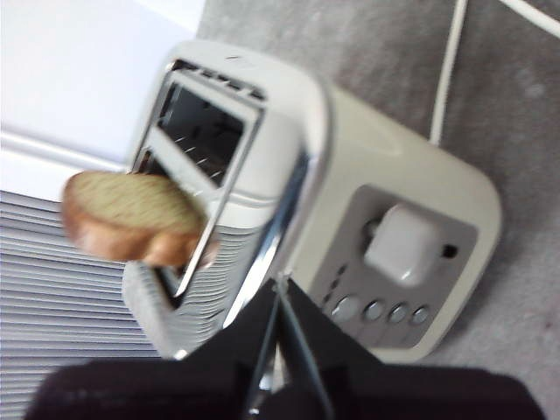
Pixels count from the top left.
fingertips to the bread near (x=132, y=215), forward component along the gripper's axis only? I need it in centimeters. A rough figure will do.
9 cm
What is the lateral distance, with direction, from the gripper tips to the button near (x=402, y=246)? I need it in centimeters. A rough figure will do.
Right by 5 cm
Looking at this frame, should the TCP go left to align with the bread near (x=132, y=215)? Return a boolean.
True
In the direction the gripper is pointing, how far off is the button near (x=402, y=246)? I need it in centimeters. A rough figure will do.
3 cm
